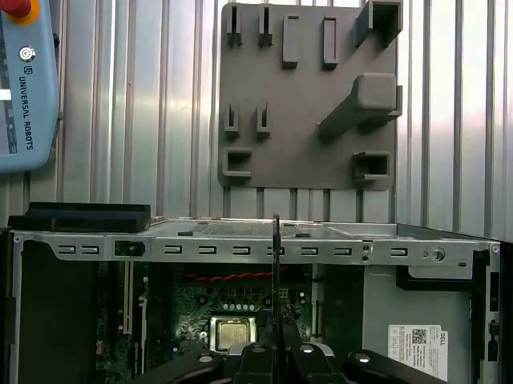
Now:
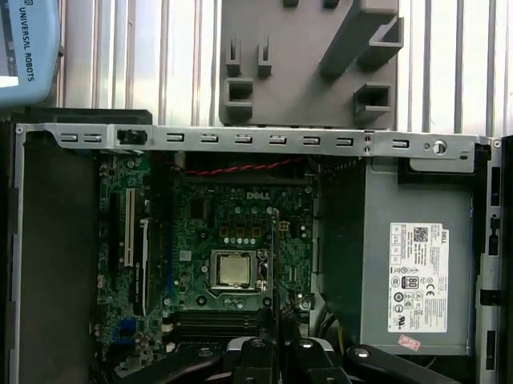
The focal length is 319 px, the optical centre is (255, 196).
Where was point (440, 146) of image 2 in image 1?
[439, 253]
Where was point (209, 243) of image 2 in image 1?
[208, 308]
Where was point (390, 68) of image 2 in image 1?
[389, 132]
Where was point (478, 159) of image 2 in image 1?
[477, 266]
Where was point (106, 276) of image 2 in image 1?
[105, 342]
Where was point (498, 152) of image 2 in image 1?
[497, 257]
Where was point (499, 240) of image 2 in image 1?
[499, 346]
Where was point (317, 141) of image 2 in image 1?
[315, 251]
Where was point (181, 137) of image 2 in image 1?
[179, 248]
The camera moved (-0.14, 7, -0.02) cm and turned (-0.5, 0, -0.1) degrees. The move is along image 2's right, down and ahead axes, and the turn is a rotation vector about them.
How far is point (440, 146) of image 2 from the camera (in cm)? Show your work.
Match in image 1: (439, 253)
Lens distortion: small
With the camera's turn undone = (439, 253) rotated by (0.5, 0, 0.1) degrees = (439, 250)
Shift in y = 250 - 146 = 104 px
Pixels from centre = 250 - 196 = 54 px
Depth = (focal length * move down - pixels from centre * move ahead) / shift = (319 * 7 - 54 * (-0.02)) / 104 = (2233 - (-1.08)) / 104 = 2234.08 / 104 = 21.5 cm
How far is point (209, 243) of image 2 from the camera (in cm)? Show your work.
Match in image 1: (208, 308)
Lens distortion: small
With the camera's turn undone = (208, 308) rotated by (0.5, 0, 0.1) degrees = (208, 305)
Shift in y = 305 - 243 = 62 px
Pixels from centre = 305 - 196 = 109 px
Depth = (focal length * move down - pixels from centre * move ahead) / shift = (319 * 7 - 109 * (-0.02)) / 62 = (2233 - (-2.18)) / 62 = 2235.18 / 62 = 36.1 cm
